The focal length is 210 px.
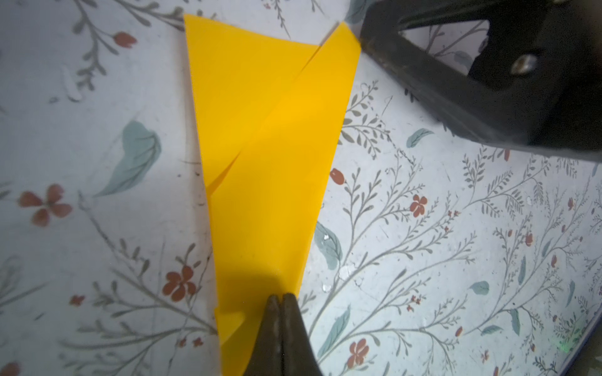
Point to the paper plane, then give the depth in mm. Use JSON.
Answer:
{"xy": [270, 146], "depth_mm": 92}

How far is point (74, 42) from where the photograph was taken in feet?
0.225

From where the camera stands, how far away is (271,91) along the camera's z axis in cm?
9.1

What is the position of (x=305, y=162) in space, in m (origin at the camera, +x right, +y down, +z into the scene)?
(0.010, -0.011, 0.099)

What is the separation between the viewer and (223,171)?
0.281 ft

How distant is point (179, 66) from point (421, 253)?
6.34 inches

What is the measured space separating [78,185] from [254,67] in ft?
0.247

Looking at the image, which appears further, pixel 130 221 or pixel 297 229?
pixel 297 229

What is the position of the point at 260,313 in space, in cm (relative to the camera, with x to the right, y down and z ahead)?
(-1.0, 5.3, 9.4)

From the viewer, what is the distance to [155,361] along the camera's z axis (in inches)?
3.23

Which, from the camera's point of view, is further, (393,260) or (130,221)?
(393,260)

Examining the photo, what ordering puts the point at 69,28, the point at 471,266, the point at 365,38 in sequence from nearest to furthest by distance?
the point at 69,28 < the point at 365,38 < the point at 471,266

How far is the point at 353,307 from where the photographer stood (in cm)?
11.6

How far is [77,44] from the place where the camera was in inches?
2.71

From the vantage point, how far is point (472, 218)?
5.96 inches

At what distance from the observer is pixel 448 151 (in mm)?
138

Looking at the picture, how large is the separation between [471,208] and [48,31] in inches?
9.17

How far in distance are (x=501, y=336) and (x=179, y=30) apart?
29.3 centimetres
